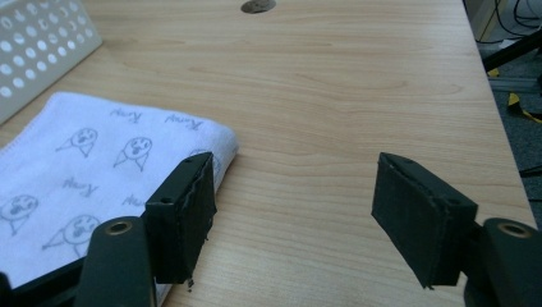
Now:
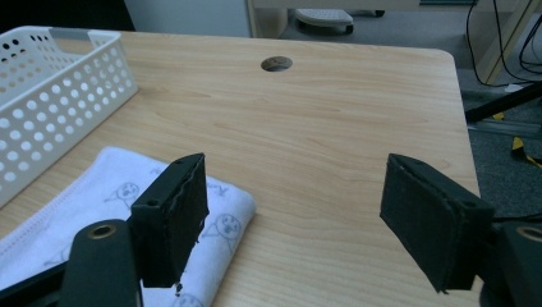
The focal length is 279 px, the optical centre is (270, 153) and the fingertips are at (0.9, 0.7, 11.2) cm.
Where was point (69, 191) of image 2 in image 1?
[13, 142]
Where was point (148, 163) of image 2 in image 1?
[108, 105]
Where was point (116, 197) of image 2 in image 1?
[71, 145]
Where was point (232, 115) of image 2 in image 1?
[209, 59]
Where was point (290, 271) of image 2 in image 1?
[283, 213]
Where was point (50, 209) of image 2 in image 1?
out of view
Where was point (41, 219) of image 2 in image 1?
out of view
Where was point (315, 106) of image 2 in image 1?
[303, 43]
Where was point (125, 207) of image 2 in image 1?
[82, 155]
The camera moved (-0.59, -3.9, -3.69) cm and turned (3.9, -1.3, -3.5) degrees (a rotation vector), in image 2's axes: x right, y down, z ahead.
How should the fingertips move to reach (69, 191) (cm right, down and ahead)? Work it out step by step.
Same point in image 1: (13, 142)
Lens distortion: small
With the camera's turn undone = (13, 142) rotated by (-3.9, 1.3, 3.5) degrees = (26, 146)
Disparity in y = 146 − 191 = -45 px
Pixels from centre = 146 − 153 = -7 px
Depth = (focal length × move down − pixels from centre × move ahead) / disparity = (279 × (-3.9) − (-7) × (-3.69)) / (-45) = (-1088.1 − 25.83) / (-45) = -1113.93 / (-45) = 24.8 cm
Right of the camera ≈ -18.0 cm
Down from the camera ≈ 3.4 cm
Offset = (right, down, depth) − fingertips = (-18.0, 3.4, 24.8) − (0.9, 0.7, 11.2) = (-18.9, 2.7, 13.6) cm
Between the fingers? no
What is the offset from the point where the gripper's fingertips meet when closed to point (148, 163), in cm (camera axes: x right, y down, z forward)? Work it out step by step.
Same point in image 1: (108, 105)
Lens distortion: small
With the camera's turn undone = (108, 105) rotated by (-3.9, 1.3, 3.5) degrees = (121, 115)
Disparity in y = 115 − 163 = -48 px
Pixels from centre = 115 − 153 = -38 px
Depth = (focal length × move down − pixels from centre × move ahead) / disparity = (279 × (-3.9) − (-38) × (-3.69)) / (-48) = (-1088.1 − 140.22) / (-48) = -1228.32 / (-48) = 25.6 cm
Right of the camera = (x − centre x) × depth / focal length = (148 − 270) × 25.6 / 279 = -11.2 cm
Down from the camera = (y − centre y) × depth / focal length = (163 − 153) × 25.6 / 279 = 0.9 cm
Offset = (right, down, depth) − fingertips = (-11.2, 0.9, 25.6) − (0.9, 0.7, 11.2) = (-12.1, 0.2, 14.4) cm
Between the fingers? no
